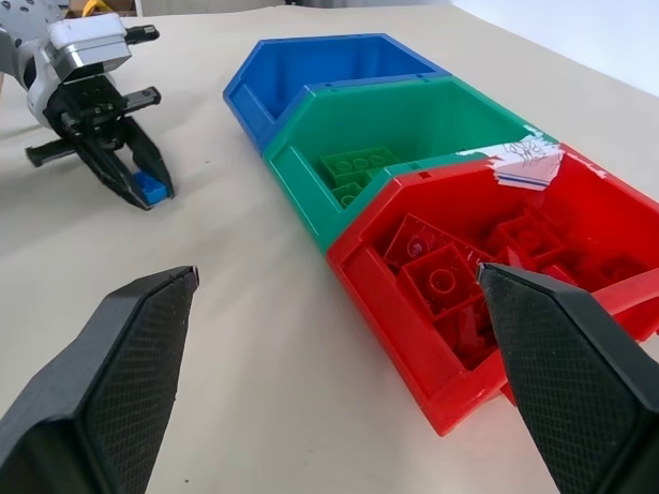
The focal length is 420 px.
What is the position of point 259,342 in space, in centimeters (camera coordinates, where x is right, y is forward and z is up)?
(-3.9, 24.2, -5.4)

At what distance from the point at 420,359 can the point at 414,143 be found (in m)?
0.23

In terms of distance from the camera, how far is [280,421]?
21.0 centimetres

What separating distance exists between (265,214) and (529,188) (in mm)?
187

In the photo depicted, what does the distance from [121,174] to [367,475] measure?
0.26 metres

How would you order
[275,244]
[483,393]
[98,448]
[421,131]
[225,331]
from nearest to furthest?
[98,448], [483,393], [225,331], [275,244], [421,131]

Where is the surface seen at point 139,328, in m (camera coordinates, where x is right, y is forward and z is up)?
(-0.031, 0.070, -0.013)

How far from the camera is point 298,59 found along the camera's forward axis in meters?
0.41

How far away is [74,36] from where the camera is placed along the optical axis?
0.26 metres

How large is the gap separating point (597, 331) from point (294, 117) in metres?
0.28

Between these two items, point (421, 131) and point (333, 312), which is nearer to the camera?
point (333, 312)

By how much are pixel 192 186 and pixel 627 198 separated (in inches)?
11.83

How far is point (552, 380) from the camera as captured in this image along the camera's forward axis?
0.244ft

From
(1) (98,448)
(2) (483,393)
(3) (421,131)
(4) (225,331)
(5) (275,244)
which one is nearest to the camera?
(1) (98,448)

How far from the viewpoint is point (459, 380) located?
18.9 cm

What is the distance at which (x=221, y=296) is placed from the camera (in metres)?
0.26

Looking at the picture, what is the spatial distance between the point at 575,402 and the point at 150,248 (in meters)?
0.27

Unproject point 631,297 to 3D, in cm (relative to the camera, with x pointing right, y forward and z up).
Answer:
(13.6, 19.4, -2.3)

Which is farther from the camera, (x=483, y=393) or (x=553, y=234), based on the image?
(x=553, y=234)

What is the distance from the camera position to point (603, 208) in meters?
0.27

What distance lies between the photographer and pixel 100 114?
306mm

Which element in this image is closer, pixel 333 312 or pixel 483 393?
pixel 483 393

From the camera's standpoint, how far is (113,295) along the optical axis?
7.6cm
